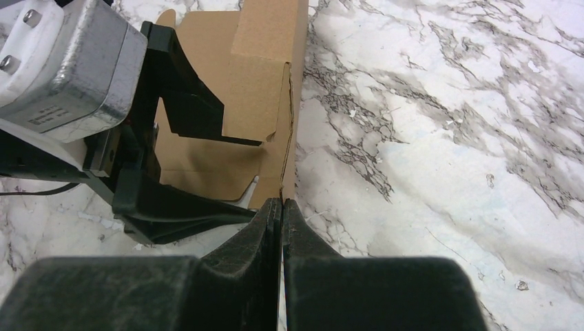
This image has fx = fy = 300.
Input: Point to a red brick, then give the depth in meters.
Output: No red brick in view, so I can't say.
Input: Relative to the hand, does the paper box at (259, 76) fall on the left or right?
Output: I'm going with left.
